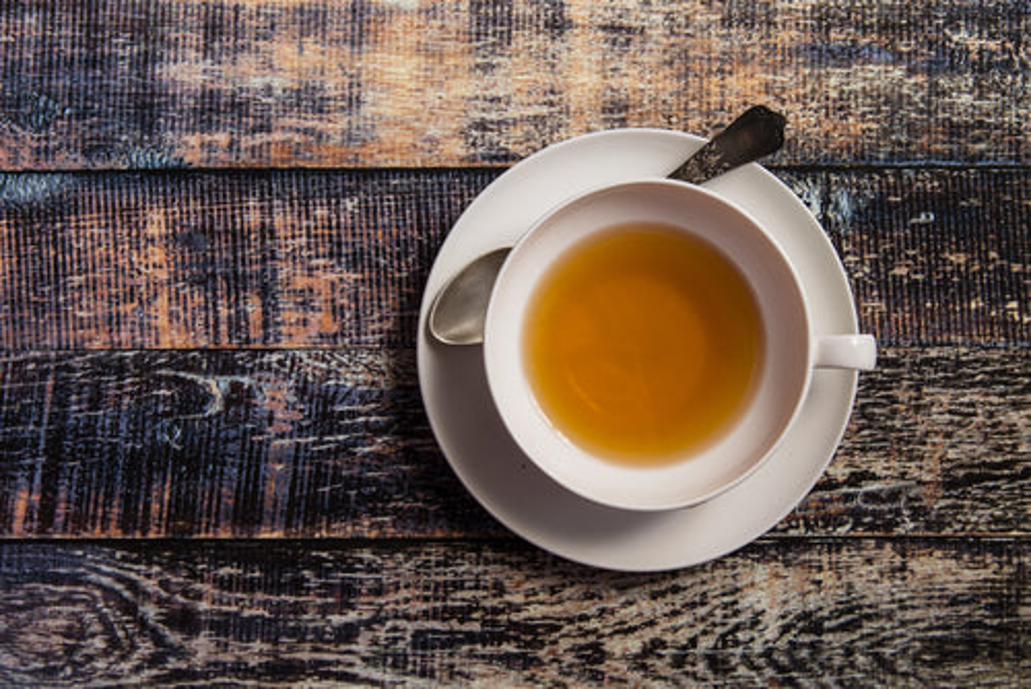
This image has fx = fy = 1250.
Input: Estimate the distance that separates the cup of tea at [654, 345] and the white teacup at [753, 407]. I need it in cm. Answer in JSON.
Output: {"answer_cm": 3.8}
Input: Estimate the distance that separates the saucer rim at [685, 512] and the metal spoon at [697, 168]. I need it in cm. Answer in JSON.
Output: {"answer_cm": 11.5}
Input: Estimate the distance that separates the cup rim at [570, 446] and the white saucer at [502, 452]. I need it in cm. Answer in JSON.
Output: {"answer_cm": 2.3}
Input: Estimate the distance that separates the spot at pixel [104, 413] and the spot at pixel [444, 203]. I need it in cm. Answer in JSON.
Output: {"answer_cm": 14.5}
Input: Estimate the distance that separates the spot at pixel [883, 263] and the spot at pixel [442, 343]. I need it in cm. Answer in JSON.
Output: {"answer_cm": 16.4}
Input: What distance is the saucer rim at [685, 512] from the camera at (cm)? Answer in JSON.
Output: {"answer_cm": 41.9}
